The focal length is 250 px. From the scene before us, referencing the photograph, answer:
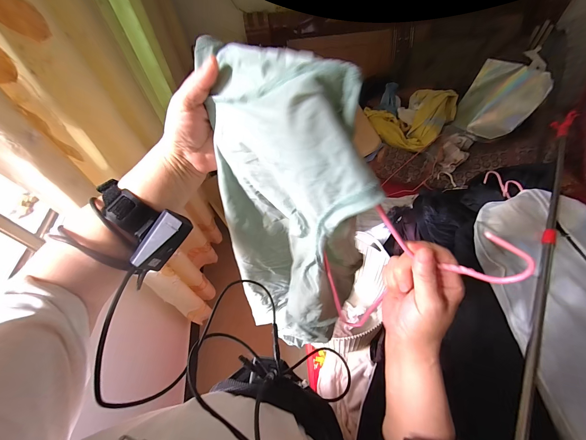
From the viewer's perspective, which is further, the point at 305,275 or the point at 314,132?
the point at 305,275

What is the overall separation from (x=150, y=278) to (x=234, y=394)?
1.764 feet

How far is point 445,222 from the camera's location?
85.7cm

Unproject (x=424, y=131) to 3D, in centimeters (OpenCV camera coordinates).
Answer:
(64.7, -43.6, 125.6)

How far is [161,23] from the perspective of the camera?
1.264 meters

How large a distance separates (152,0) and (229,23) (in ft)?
2.158

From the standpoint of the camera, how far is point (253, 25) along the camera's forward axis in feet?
4.903

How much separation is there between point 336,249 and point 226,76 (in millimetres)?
236

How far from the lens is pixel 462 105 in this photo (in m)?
1.293

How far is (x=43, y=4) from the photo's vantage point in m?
0.527

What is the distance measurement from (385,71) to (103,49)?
51.24 inches

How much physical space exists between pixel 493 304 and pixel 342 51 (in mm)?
1392

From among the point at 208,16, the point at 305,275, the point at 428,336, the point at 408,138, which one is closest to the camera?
the point at 428,336

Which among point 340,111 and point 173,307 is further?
point 173,307

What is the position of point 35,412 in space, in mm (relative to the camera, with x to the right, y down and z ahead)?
(-197, 147, 195)

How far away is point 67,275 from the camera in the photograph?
25.5cm

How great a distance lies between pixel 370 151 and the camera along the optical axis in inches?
51.46

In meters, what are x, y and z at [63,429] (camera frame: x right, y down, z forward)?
(-0.197, 0.180, 0.218)

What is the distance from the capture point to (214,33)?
5.637 feet

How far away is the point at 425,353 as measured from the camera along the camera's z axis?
0.270 metres

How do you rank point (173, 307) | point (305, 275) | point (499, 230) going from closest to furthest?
point (305, 275) → point (499, 230) → point (173, 307)

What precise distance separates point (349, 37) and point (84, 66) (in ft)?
4.178

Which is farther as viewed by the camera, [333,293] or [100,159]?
[100,159]
